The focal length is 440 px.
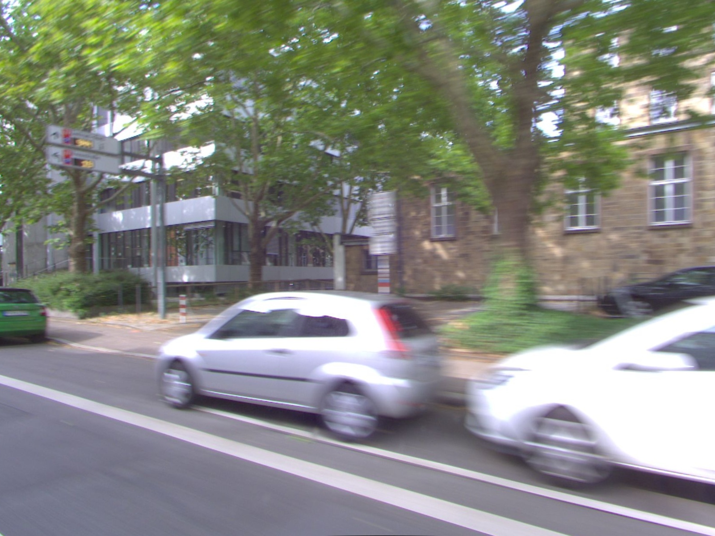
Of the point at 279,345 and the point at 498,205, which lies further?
the point at 498,205

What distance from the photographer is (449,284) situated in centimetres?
2435

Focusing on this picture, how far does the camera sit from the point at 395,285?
1040 inches

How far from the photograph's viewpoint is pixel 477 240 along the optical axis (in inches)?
925

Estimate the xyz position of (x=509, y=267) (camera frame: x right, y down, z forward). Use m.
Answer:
(2.92, 0.00, 8.26)

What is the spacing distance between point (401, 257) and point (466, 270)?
4.15 metres

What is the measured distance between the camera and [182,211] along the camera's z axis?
34109mm

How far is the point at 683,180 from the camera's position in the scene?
1837 centimetres

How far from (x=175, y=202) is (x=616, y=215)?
3007 centimetres

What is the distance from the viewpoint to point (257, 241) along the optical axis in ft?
82.4

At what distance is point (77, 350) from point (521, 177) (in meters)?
10.6

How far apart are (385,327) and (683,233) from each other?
19.6 meters

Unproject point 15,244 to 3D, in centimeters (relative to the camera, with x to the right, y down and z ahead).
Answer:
(-2942, -193, 3959)

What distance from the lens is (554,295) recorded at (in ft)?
69.5

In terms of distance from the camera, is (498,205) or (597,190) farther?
(597,190)

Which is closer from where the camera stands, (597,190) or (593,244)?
(597,190)

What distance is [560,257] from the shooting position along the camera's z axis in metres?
21.0

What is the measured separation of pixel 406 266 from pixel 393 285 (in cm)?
139

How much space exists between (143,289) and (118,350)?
7.79m

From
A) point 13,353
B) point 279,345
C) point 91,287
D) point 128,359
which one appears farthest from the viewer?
point 91,287

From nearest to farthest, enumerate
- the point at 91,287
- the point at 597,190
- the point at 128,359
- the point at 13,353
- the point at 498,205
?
1. the point at 498,205
2. the point at 128,359
3. the point at 13,353
4. the point at 597,190
5. the point at 91,287

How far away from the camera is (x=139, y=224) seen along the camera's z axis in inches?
1481

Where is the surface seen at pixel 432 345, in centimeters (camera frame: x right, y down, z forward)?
(78, 78, 452)
